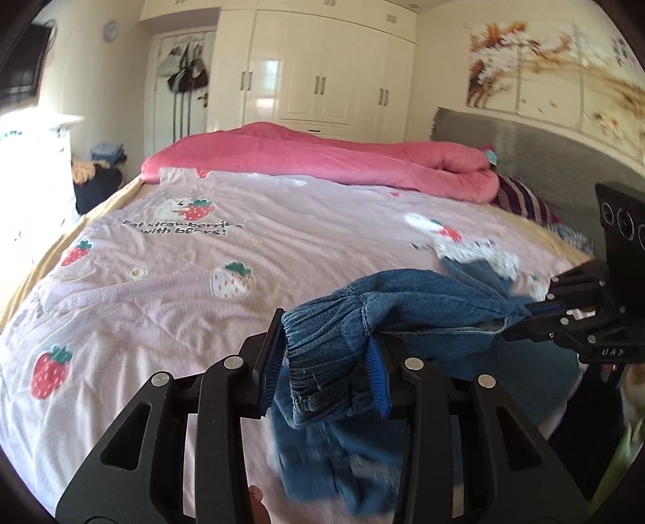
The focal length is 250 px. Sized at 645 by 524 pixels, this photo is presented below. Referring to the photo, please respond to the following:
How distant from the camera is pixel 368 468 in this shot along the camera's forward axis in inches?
4.58

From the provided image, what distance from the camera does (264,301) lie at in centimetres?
29.2

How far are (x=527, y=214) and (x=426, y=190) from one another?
2.248ft

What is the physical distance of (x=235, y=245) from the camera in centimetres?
38.1

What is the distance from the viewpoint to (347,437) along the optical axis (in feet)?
0.427

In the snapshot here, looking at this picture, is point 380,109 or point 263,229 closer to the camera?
point 263,229

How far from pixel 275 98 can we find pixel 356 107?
930mm

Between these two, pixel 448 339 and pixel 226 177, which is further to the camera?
pixel 226 177

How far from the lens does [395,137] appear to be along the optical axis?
9.178 feet

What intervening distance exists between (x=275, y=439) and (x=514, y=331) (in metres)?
0.181

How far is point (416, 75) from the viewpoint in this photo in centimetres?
233.8

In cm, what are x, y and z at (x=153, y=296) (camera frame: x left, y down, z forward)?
(20.6, 4.8, 25.1)

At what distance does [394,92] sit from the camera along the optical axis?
2468 mm

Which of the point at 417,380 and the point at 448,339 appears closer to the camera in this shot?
the point at 417,380

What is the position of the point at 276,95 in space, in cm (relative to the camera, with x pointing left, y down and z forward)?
(48.3, -172.5, 221.3)

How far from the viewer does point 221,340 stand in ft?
0.743

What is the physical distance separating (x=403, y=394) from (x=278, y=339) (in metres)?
0.052

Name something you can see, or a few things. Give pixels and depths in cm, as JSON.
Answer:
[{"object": "pale pink bedspread", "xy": [201, 258], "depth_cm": 34.1}, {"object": "folded bright pink quilt", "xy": [322, 161], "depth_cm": 76.2}]
